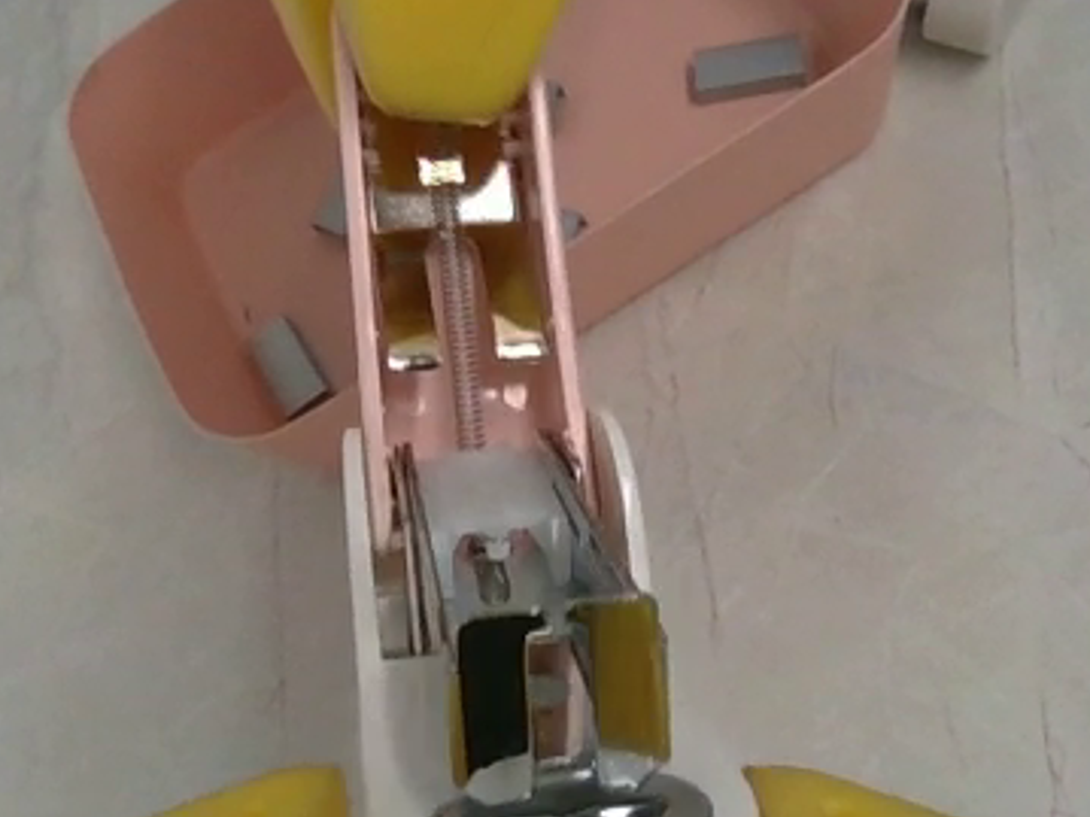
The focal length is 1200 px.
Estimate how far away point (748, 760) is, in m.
0.235
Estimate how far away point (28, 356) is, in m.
0.332
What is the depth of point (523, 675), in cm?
8.6
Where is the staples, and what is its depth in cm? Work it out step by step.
Position in the image: (748, 68)
Edges: (688, 79), (811, 57)
Span in pixels = √((811 - 688)² + (79 - 57)²) = 125 px
True span ≈ 3.0 cm
Distance = focal length · true span / span in pixels = 1200 · 3.0 / 125 = 28.8 cm
